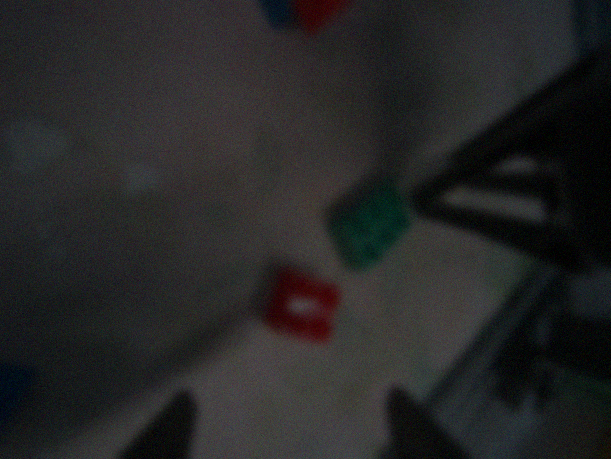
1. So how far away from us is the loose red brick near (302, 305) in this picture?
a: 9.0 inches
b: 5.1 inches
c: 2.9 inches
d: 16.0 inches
b: 5.1 inches
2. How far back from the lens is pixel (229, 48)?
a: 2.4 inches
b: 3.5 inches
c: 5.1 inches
c: 5.1 inches
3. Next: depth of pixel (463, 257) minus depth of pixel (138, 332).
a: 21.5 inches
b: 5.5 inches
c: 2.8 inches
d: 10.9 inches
b: 5.5 inches
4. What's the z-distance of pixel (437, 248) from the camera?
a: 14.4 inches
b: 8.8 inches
b: 8.8 inches
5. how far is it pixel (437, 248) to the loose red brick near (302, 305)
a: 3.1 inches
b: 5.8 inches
b: 5.8 inches
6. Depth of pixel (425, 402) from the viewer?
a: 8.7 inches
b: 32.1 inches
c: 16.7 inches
a: 8.7 inches
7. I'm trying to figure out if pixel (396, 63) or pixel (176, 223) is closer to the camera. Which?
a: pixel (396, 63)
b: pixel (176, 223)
b: pixel (176, 223)
